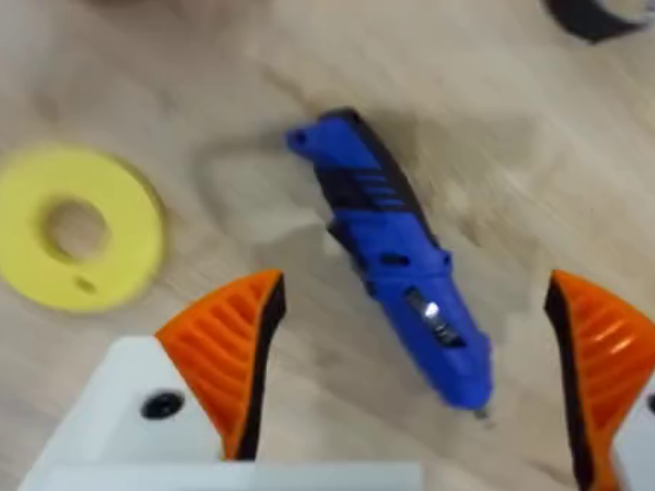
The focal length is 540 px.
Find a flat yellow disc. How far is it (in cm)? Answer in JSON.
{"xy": [71, 227], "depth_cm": 30.0}
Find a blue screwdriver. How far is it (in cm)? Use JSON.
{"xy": [396, 264], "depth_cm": 30.9}
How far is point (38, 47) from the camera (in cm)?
27.7
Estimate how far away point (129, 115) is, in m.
0.294
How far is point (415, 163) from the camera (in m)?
0.336
